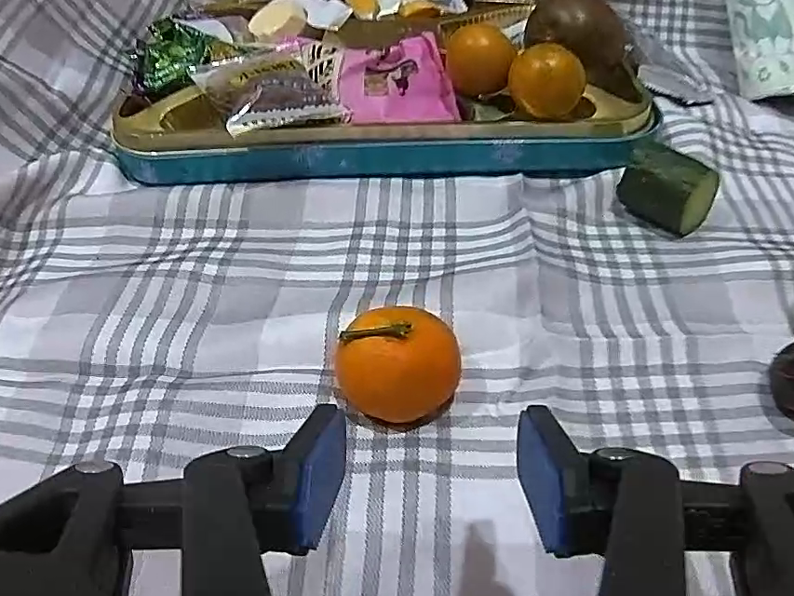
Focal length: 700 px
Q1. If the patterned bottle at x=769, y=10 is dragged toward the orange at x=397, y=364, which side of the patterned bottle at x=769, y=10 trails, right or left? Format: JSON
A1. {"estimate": "right"}

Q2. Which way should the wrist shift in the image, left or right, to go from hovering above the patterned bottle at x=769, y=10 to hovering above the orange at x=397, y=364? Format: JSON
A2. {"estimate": "left"}

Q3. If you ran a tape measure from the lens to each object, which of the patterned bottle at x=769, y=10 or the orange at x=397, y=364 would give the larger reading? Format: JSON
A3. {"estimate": "the patterned bottle"}

